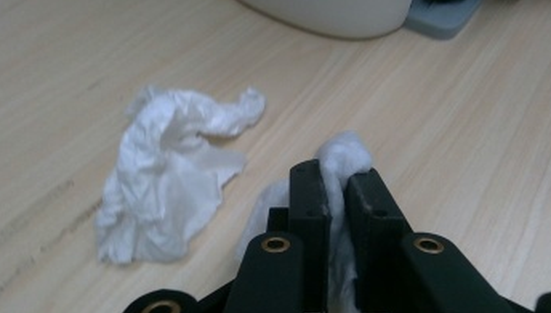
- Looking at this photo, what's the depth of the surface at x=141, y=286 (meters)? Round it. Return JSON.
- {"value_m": 0.16}
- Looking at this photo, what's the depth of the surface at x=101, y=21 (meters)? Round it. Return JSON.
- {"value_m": 0.29}
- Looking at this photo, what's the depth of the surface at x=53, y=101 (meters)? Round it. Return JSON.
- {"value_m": 0.24}
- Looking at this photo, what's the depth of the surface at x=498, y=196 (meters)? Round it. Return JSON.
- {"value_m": 0.17}
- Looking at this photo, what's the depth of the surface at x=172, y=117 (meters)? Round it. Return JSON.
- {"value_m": 0.16}
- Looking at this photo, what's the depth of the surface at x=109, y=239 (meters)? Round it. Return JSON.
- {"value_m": 0.16}
